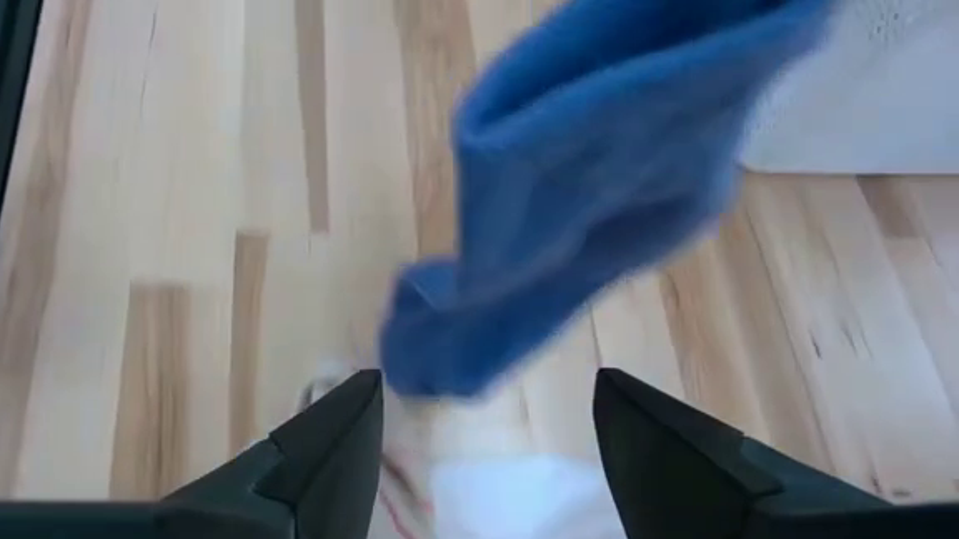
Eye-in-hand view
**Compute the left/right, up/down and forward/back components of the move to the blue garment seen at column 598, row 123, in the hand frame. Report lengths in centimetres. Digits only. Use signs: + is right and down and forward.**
1.4, -5.3, -1.2

